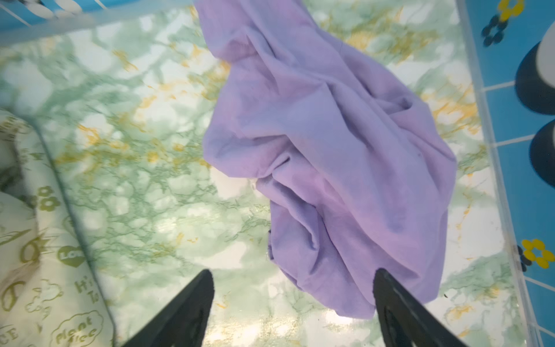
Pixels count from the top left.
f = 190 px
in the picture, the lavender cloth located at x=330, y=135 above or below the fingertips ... above
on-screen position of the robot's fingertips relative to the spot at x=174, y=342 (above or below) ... above
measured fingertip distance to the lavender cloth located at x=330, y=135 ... 4 in
